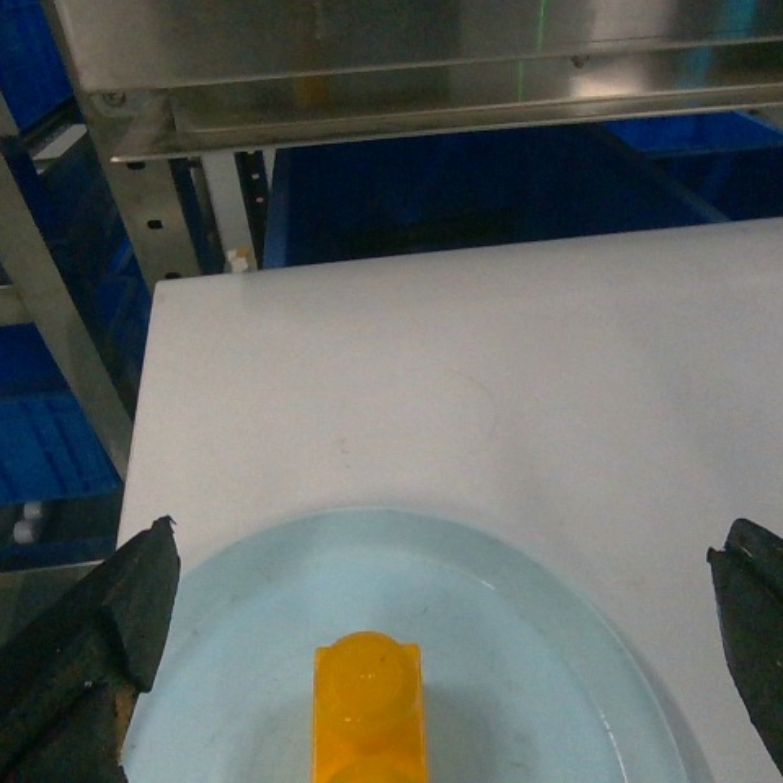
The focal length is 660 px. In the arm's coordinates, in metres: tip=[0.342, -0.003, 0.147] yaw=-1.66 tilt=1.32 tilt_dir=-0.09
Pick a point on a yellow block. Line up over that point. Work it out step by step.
Yellow block: at (369, 715)
Where the gripper would land: (438, 756)
Gap right in the image ≈ -0.018 m
Gap up in the image ≈ 0.006 m
Image right, in the arm's axes = (cos(yaw), sin(yaw)) = (cos(-1.66), sin(-1.66)) = (-0.089, -0.996)
Image up, in the arm's axes = (-sin(yaw), cos(yaw)) = (0.996, -0.089)
Move = gap right × image right + gap up × image up = -0.018 × (-0.089, -0.996) + 0.006 × (0.996, -0.089) = (0.008, 0.017) m
New position = tip + move = (0.342, -0.003) + (0.008, 0.017) = (0.350, 0.014) m
Length of the move = √(0.008² + 0.017²) = 0.019 m
Lined up already (within 0.02 m)? 0.019 < 0.02, so yes
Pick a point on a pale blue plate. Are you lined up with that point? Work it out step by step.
Pale blue plate: at (566, 596)
Where the gripper would land: (438, 756)
Gap right in the image ≈ 0.050 m
Gap up in the image ≈ 0.060 m
Image right, in the arm's axes = (cos(yaw), sin(yaw)) = (cos(-1.66), sin(-1.66)) = (-0.089, -0.996)
Image up, in the arm's axes = (-sin(yaw), cos(yaw)) = (0.996, -0.089)
Move = gap right × image right + gap up × image up = 0.050 × (-0.089, -0.996) + 0.060 × (0.996, -0.089) = (0.055, -0.055) m
New position = tip + move = (0.342, -0.003) + (0.055, -0.055) = (0.397, -0.058) m
Length of the move = √(0.055² + (-0.055)²) = 0.078 m
Lined up (within 0.02 m)? 0.078 ≥ 0.02, so no
